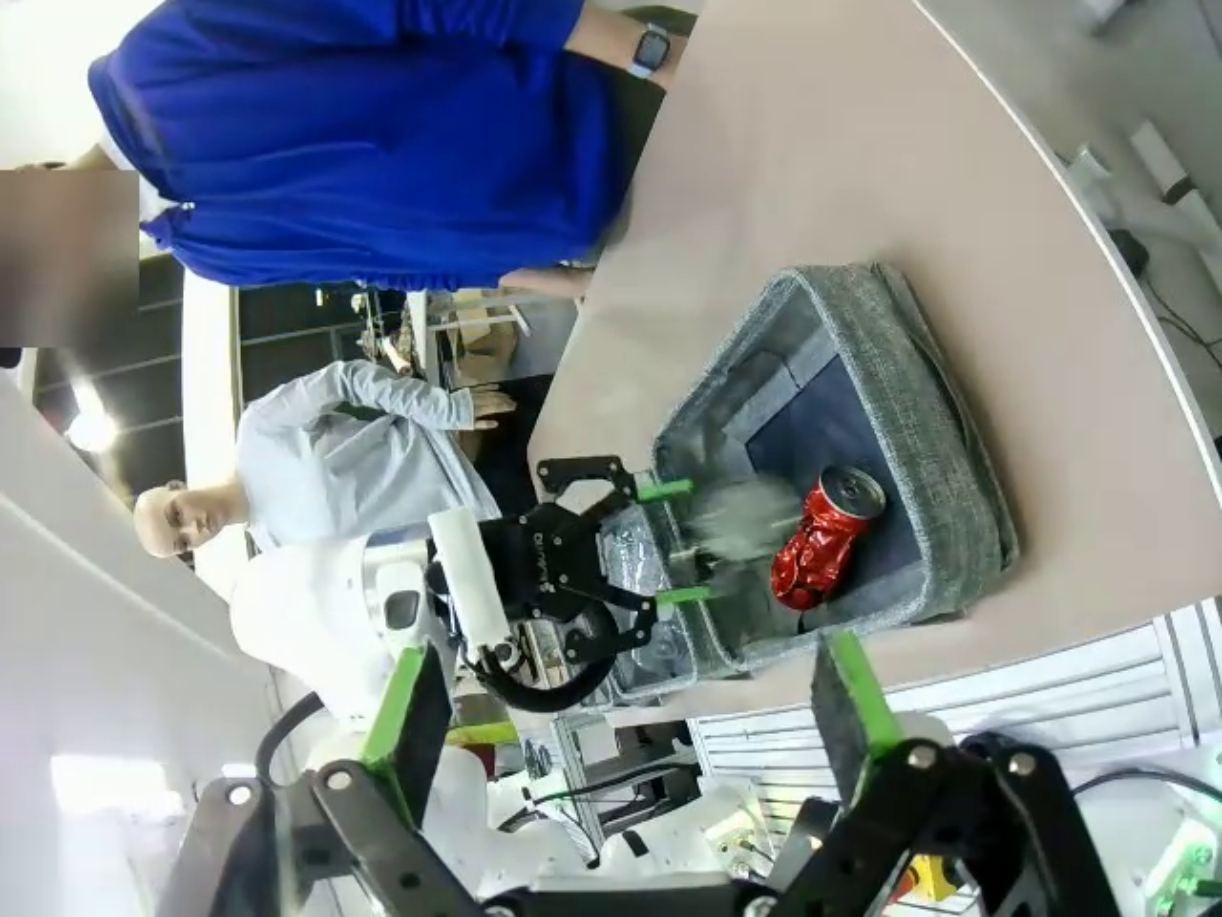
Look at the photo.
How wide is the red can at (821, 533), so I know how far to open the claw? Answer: 4.5cm
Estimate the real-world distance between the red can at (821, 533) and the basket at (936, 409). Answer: 14.4cm
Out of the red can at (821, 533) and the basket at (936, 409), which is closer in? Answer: the basket
